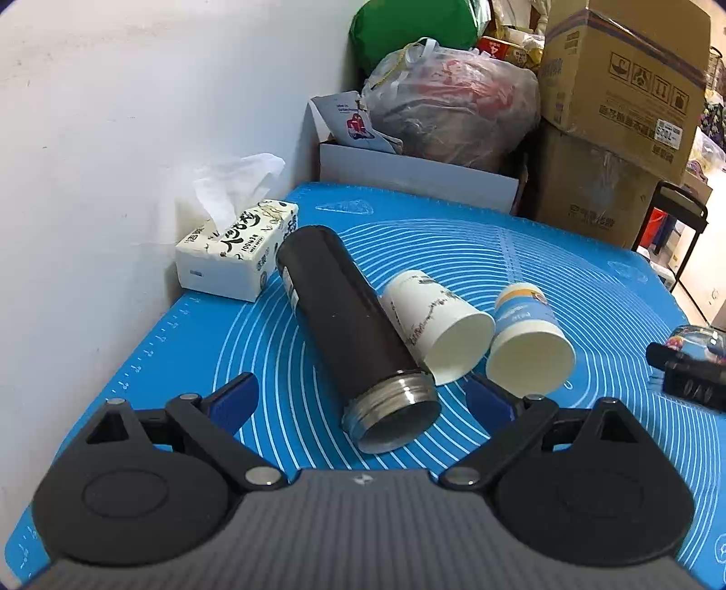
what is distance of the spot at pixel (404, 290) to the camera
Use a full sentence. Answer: The photo places the spot at pixel (404, 290) at a depth of 27.0 cm.
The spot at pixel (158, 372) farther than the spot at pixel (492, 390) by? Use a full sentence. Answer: The depth of the spot at pixel (158, 372) minus the depth of the spot at pixel (492, 390) comes out to 12.4 cm.
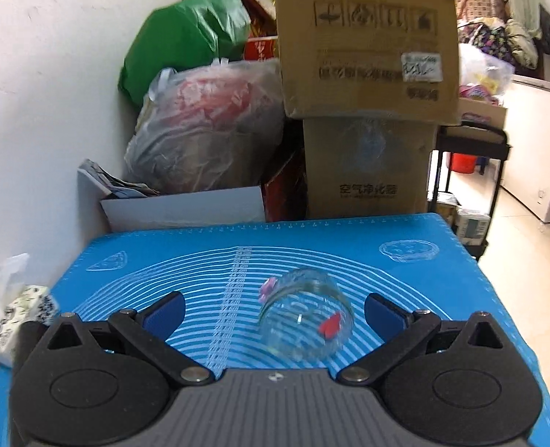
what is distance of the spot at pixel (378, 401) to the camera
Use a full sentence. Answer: The photo places the spot at pixel (378, 401) at a depth of 4.8 cm.
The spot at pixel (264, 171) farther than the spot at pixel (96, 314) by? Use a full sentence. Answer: The depth of the spot at pixel (264, 171) minus the depth of the spot at pixel (96, 314) comes out to 20.6 cm.
